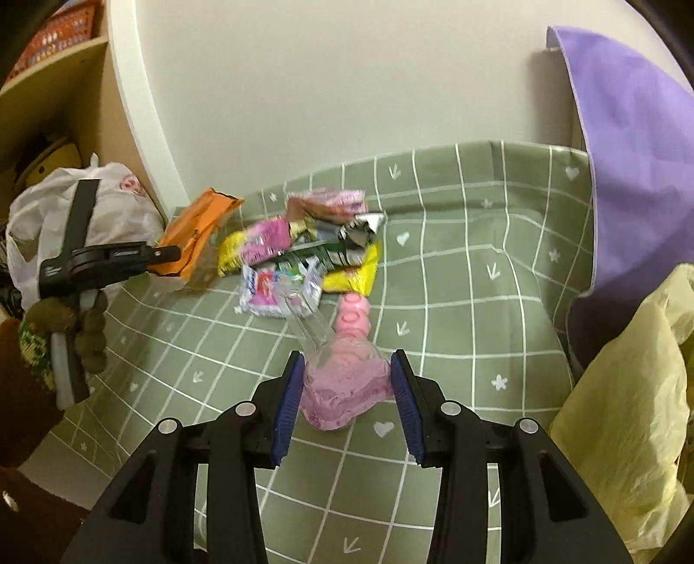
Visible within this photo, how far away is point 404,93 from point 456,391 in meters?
0.304

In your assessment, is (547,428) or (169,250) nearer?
(547,428)

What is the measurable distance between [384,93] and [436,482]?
369mm

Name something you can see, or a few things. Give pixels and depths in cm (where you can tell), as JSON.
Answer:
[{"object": "orange bag", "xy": [194, 230], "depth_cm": 28.0}, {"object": "white plastic bag", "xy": [112, 204]}, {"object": "wooden shelf", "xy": [56, 109]}, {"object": "pink beaded tube", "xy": [354, 315], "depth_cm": 24.2}, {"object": "yellow plastic bag", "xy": [629, 412]}]

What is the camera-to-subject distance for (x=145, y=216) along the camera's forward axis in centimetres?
34.8

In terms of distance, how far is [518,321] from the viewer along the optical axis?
0.626 feet

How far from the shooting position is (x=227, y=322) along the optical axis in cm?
29.7

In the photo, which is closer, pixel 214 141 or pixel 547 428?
pixel 547 428

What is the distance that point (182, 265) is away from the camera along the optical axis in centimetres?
26.8

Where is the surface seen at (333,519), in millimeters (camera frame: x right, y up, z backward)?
(-10, -162, -138)

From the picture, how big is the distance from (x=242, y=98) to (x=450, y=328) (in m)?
0.387

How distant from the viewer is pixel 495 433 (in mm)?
65

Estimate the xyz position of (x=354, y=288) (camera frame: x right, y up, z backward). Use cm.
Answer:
(0.8, 0.3, -26.5)

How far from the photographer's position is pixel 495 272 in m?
0.212

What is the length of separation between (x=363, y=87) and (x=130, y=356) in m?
0.454

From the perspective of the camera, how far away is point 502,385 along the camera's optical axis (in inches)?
7.44

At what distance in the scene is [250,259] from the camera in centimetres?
29.5

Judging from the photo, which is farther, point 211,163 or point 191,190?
point 191,190
